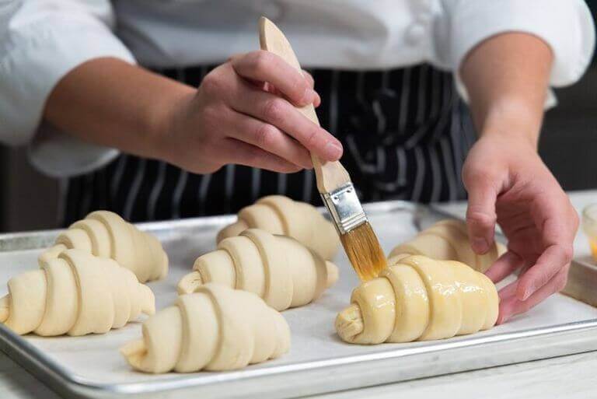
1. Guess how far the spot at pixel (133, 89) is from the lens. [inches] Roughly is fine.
45
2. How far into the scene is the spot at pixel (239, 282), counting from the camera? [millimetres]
989
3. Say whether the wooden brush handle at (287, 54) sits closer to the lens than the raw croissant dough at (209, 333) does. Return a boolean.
False
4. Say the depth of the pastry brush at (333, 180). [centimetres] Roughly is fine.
100
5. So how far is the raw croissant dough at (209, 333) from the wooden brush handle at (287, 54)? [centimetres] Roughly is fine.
24
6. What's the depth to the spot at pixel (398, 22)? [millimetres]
1293
